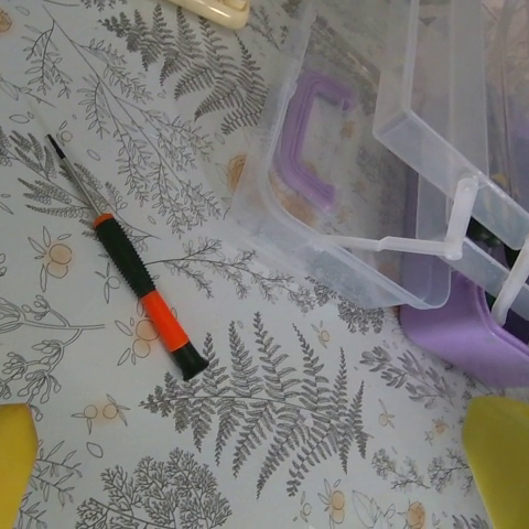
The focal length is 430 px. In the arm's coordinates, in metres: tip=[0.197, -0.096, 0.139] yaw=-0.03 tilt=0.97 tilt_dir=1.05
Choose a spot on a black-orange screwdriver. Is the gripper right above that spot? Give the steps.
Black-orange screwdriver: at (112, 237)
Going straight down, the gripper lands at: (88, 426)
Gap right in the picture ≈ 0.000 m
Gap up in the picture ≈ 0.090 m
Picture right, in the arm's axes = (cos(yaw), sin(yaw)) = (cos(-0.03), sin(-0.03)) = (1.000, -0.030)
Picture up, in the arm's axes = (-sin(yaw), cos(yaw)) = (0.030, 1.000)
Move = gap right × picture right + gap up × picture up = 0.000 × (1.000, -0.030) + 0.090 × (0.030, 1.000) = (0.003, 0.090) m
Goal = tip + move = (0.197, -0.096) + (0.003, 0.090) = (0.200, -0.006) m
Distance to move = √(0.003² + 0.090²) = 0.090 m
Lined up (within 0.02 m)? 0.090 ≥ 0.02, so no
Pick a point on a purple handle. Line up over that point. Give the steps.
Purple handle: at (314, 85)
Going straight down, the gripper lands at: (88, 426)
Gap right in the picture ≈ 0.157 m
Gap up in the picture ≈ 0.271 m
Picture right, in the arm's axes = (cos(yaw), sin(yaw)) = (cos(-0.03), sin(-0.03)) = (1.000, -0.030)
Picture up, in the arm's axes = (-sin(yaw), cos(yaw)) = (0.030, 1.000)
Move = gap right × picture right + gap up × picture up = 0.157 × (1.000, -0.030) + 0.271 × (0.030, 1.000) = (0.165, 0.266) m
Goal = tip + move = (0.197, -0.096) + (0.165, 0.266) = (0.362, 0.170) m
Distance to move = √(0.165² + 0.266²) = 0.313 m
Lined up to begin with (within 0.02 m)? 0.313 ≥ 0.02, so no
